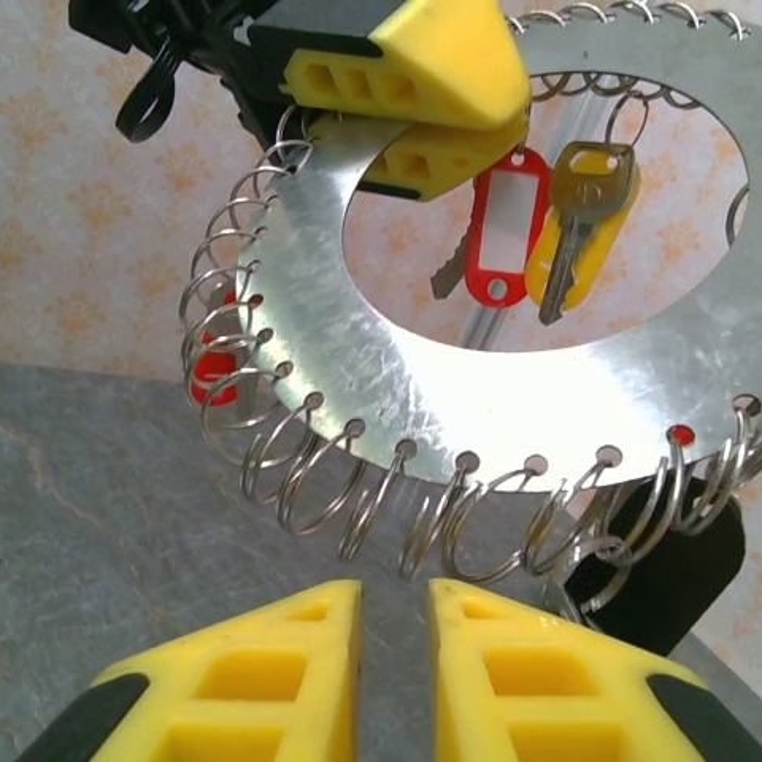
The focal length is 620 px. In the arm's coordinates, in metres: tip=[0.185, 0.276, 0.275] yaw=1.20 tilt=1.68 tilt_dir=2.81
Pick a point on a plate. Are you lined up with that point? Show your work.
Plate: at (407, 365)
Spot straight below the gripper: below the picture
Offset right in the picture ~ -0.007 m
Offset up in the picture ~ 0.038 m
Picture right, in the arm's axes = (cos(yaw), sin(yaw)) = (cos(1.20), sin(1.20)) = (0.362, 0.932)
Picture up, in the arm's axes = (-sin(yaw), cos(yaw)) = (-0.932, 0.362)
Move = offset right * picture right + offset up * picture up = -0.007 * (0.362, 0.932) + 0.038 * (-0.932, 0.362) = (-0.038, 0.007) m
New position = tip + move = (0.185, 0.276) + (-0.038, 0.007) = (0.147, 0.283) m
Length of the move = sqrt((-0.038)**2 + 0.007**2) = 0.039 m
Lined up (within 0.02 m)? 0.039 >= 0.02, so no
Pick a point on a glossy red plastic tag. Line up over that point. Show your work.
Glossy red plastic tag: at (502, 223)
Spot straight below the gripper: below the picture
Offset right in the picture ~ 0.012 m
Offset up in the picture ~ 0.112 m
Picture right, in the arm's axes = (cos(yaw), sin(yaw)) = (cos(1.20), sin(1.20)) = (0.362, 0.932)
Picture up, in the arm's axes = (-sin(yaw), cos(yaw)) = (-0.932, 0.362)
Move = offset right * picture right + offset up * picture up = 0.012 * (0.362, 0.932) + 0.112 * (-0.932, 0.362) = (-0.100, 0.052) m
New position = tip + move = (0.185, 0.276) + (-0.100, 0.052) = (0.085, 0.328) m
Length of the move = sqrt((-0.100)**2 + 0.052**2) = 0.113 m
Lined up before moving (within 0.02 m)? 0.113 >= 0.02, so no
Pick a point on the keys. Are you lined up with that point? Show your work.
Keys: at (581, 207)
Spot straight below the gripper: below the picture
Offset right in the picture ~ 0.028 m
Offset up in the picture ~ 0.099 m
Picture right, in the arm's axes = (cos(yaw), sin(yaw)) = (cos(1.20), sin(1.20)) = (0.362, 0.932)
Picture up, in the arm's axes = (-sin(yaw), cos(yaw)) = (-0.932, 0.362)
Move = offset right * picture right + offset up * picture up = 0.028 * (0.362, 0.932) + 0.099 * (-0.932, 0.362) = (-0.082, 0.062) m
New position = tip + move = (0.185, 0.276) + (-0.082, 0.062) = (0.103, 0.338) m
Length of the move = sqrt((-0.082)**2 + 0.062**2) = 0.103 m
Lined up (within 0.02 m)? 0.103 >= 0.02, so no
